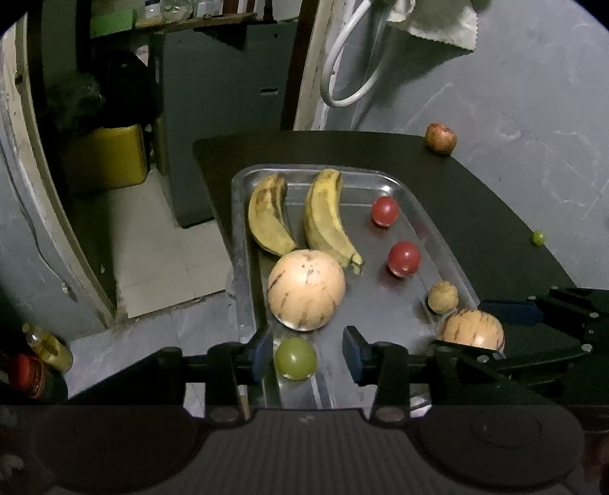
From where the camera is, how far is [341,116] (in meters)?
0.708

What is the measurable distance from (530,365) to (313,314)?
0.127 meters

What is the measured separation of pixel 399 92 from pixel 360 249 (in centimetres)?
51.8

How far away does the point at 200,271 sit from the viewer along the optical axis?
3.549 ft

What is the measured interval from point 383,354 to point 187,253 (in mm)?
1162

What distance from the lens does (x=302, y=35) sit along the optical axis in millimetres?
561

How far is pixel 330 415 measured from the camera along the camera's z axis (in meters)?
0.056

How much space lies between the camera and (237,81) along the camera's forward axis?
0.836 metres

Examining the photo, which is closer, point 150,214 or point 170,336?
point 170,336

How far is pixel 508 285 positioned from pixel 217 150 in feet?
1.298

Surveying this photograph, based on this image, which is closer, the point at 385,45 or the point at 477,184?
the point at 477,184

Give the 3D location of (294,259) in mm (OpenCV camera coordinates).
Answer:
(-9, -2, 172)

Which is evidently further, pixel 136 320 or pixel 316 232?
pixel 136 320

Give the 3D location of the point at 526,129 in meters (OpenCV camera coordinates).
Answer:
(0.375, -0.230, 0.338)

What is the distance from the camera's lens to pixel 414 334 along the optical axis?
209 millimetres

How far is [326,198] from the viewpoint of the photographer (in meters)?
0.241

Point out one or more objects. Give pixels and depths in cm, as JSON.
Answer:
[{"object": "metal tray", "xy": [244, 267], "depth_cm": 20.0}, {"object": "green grape", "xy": [296, 359], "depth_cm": 15.7}]

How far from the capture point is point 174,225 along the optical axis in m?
1.214
